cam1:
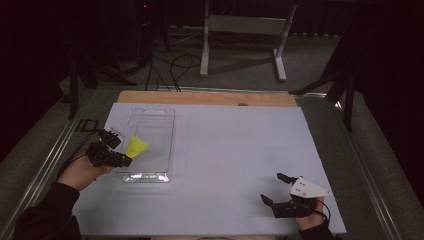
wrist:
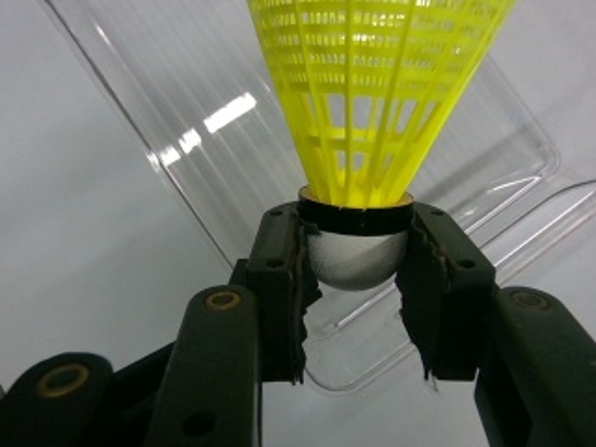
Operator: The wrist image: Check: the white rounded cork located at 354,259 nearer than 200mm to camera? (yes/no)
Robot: yes
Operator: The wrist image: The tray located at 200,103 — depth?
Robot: I'd estimate 190mm.
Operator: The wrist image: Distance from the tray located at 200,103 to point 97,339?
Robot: It comes to 117mm.
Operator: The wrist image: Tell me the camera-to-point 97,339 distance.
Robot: Looks like 182mm.
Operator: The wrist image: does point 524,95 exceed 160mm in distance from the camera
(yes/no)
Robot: yes
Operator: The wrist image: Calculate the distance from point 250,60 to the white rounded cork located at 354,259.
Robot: About 136mm apart.
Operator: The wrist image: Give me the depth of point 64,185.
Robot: 185mm, roughly.
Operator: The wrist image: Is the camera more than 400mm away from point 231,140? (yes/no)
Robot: no
